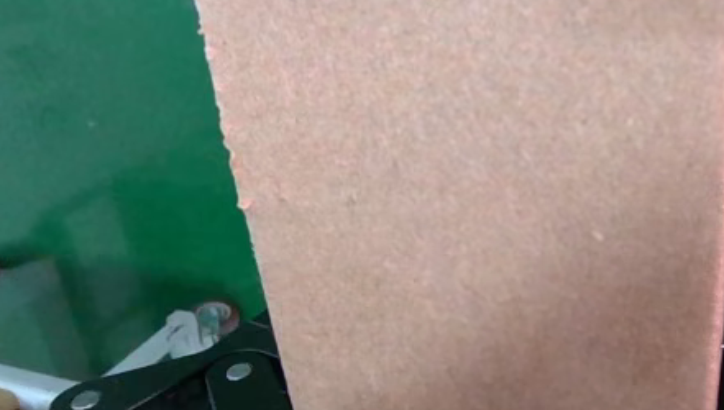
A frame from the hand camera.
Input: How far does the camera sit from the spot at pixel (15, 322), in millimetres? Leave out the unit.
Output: 1406
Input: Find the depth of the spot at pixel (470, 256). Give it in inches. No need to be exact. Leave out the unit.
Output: 3
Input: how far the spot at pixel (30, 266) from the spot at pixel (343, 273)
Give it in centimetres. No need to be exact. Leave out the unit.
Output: 135
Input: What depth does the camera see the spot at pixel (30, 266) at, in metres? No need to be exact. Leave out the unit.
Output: 1.31
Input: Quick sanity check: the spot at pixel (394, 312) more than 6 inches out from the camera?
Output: No
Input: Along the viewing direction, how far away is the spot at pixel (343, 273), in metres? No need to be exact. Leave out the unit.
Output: 0.09
